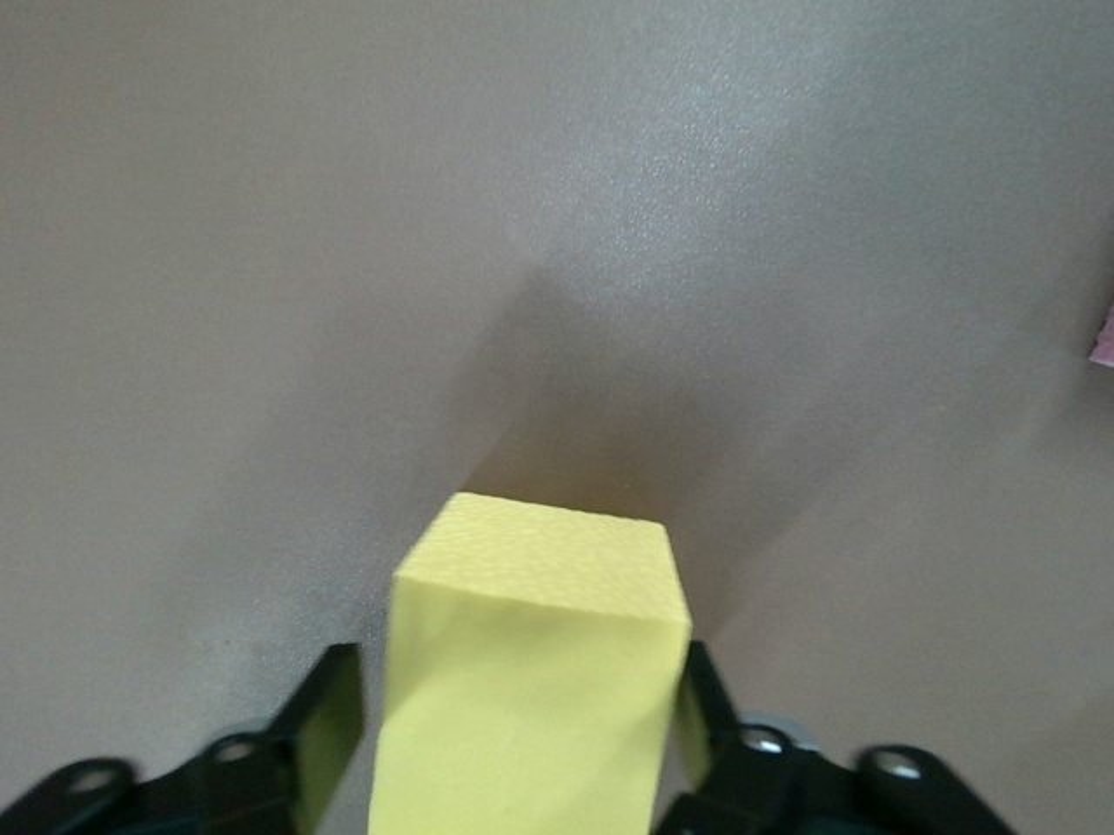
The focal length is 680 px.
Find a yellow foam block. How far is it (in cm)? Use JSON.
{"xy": [540, 639], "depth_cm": 13.5}
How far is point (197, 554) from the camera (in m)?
0.200
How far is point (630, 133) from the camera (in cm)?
17.2
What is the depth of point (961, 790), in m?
0.096
